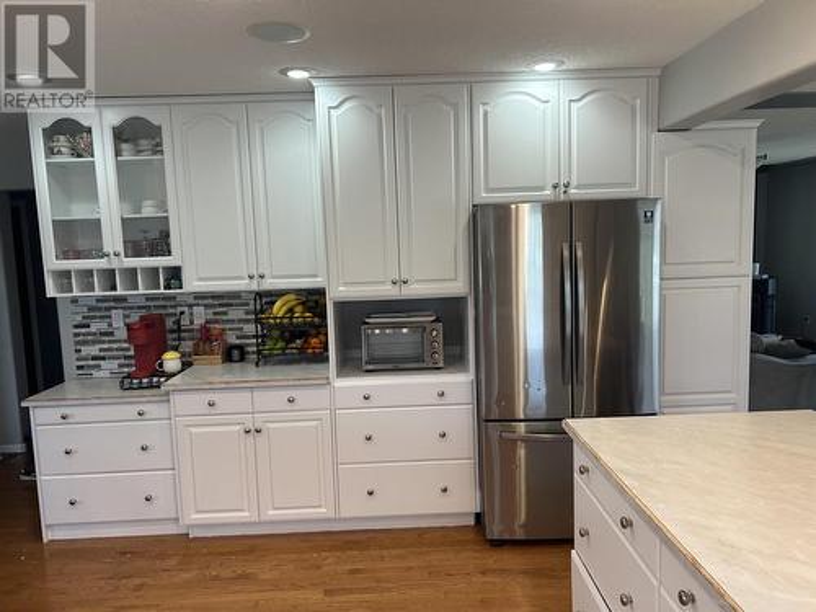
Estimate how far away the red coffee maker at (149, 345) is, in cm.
325.8
